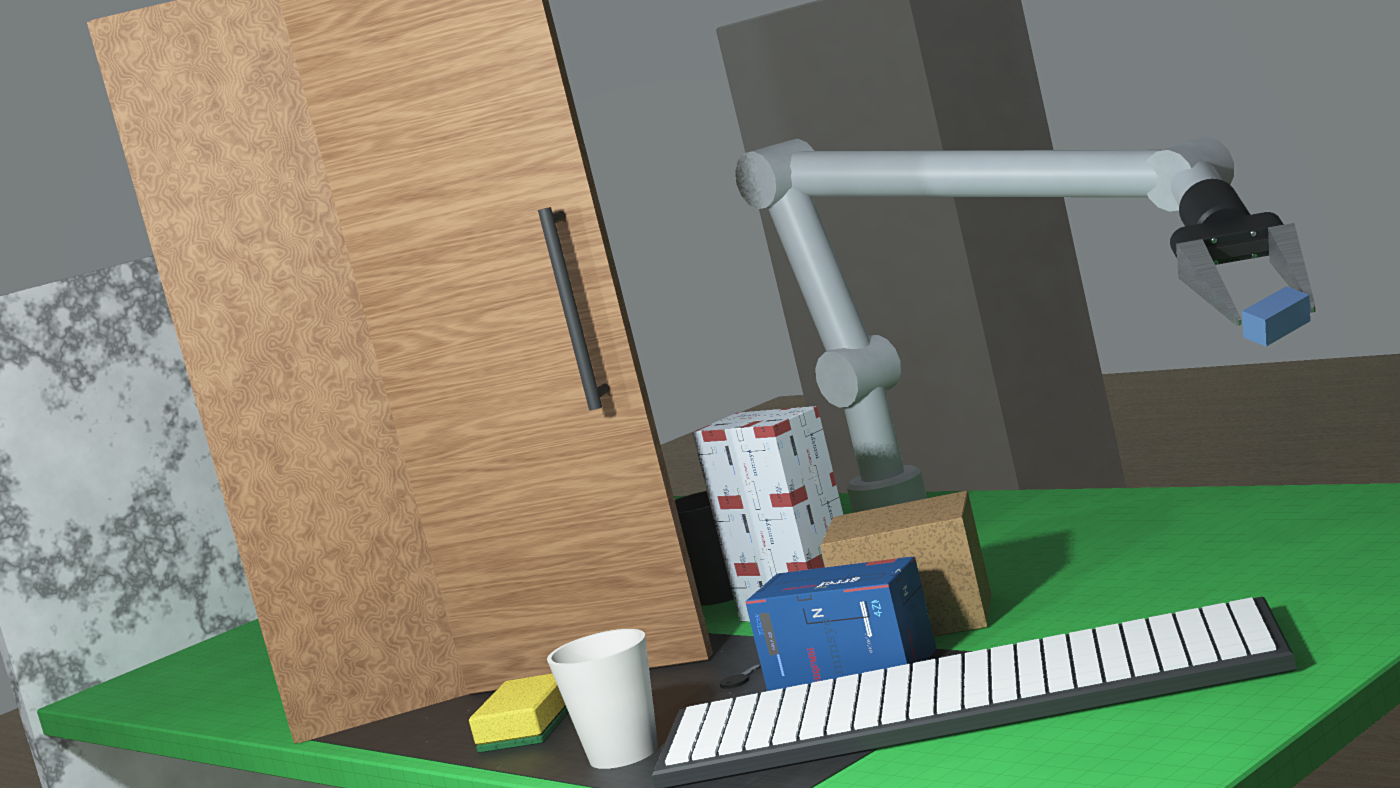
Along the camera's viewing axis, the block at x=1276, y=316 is 1.62 meters out.
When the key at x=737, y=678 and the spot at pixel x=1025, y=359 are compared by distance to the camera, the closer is the key at x=737, y=678.
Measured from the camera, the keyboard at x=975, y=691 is 1.38 meters away.
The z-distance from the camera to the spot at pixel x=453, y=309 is 1.66 meters.
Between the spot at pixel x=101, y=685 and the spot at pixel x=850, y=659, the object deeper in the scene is the spot at pixel x=101, y=685.
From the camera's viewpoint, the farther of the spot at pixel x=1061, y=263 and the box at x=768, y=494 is the spot at pixel x=1061, y=263.
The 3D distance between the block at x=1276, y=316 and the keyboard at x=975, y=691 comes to 0.45 meters.
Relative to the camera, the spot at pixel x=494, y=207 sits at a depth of 1.63 meters.
